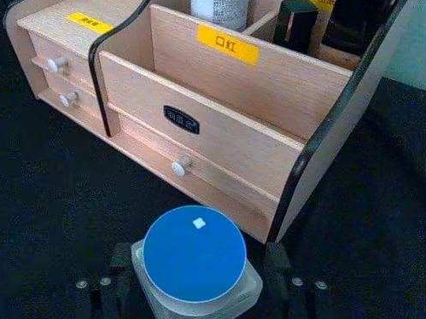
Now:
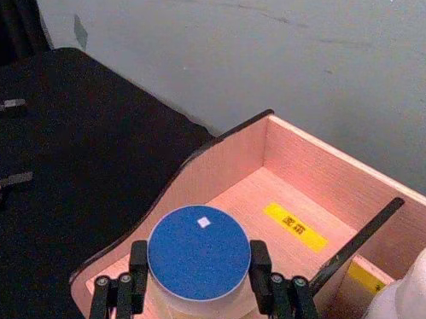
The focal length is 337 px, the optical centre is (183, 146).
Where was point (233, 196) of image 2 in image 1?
out of view
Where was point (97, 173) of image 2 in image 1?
hidden
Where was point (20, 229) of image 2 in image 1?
out of view
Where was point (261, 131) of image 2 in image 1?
out of view
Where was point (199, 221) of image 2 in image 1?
moved
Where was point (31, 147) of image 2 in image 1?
out of view
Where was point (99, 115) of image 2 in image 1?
out of view
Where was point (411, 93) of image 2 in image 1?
out of view
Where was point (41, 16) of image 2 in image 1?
out of view
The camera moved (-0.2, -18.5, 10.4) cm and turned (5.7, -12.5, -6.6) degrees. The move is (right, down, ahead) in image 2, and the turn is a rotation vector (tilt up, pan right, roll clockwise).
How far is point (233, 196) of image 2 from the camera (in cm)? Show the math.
Same point in image 1: out of view, so can't triangulate
Estimated depth ≈ 27.4 cm
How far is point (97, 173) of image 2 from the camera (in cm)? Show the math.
Same point in image 1: hidden, so can't triangulate
Estimated depth ≈ 43.3 cm
